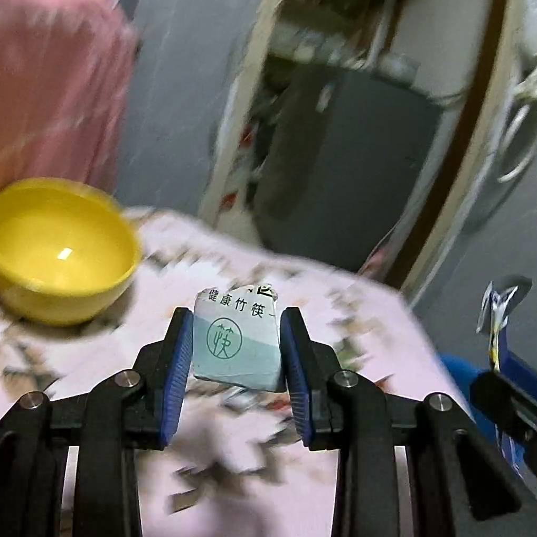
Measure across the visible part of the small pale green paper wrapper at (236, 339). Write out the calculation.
Actual size ≈ 3.5 cm
Opposite edges: (236, 286), (236, 385)
Size in pixels = 385 − 286 = 99 px
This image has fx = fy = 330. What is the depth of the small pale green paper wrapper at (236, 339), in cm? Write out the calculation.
Depth = focal length × actual size / size in pixels = 330 × 3.5 / 99 = 11.7 cm
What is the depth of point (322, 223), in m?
1.222
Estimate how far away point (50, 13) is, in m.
0.178
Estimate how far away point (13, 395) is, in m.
0.158
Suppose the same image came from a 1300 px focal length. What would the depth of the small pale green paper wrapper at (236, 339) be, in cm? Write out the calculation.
Depth = focal length × actual size / size in pixels = 1300 × 3.5 / 99 = 46.0 cm
